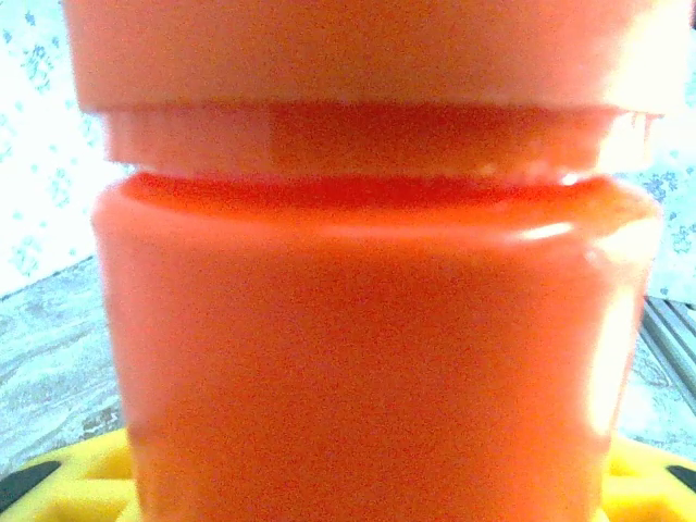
Q: What's the depth of the orange bottle seen at <370, 327> in this frame? Tell me briefly.
A: 4.3 centimetres, roughly.
Q: Depth to the point at <455, 353>, please. Tell me briefly.
A: Estimated at 4.4 centimetres.
Q: Which is the more distant of the point at <235, 358> and the point at <679, 244>? Tell me briefly.
A: The point at <679, 244>, I'd say.
Q: Find the real distance, not the image one, between the point at <455, 353> and the orange bottle seen at <370, 327>. Tell me briefly.
A: They're about 0.9 centimetres apart.
Q: Give me the range from the camera to the point at <67, 123>. Tell me briefly.
A: Looks like 50.0 centimetres.
Q: Estimate the distance between the camera and the point at <262, 110>. Tell me briefly.
A: Somewhere near 4.2 centimetres.
Q: distance camera the point at <359, 343>
Tell me briefly.
A: Roughly 4.4 centimetres from the viewpoint.
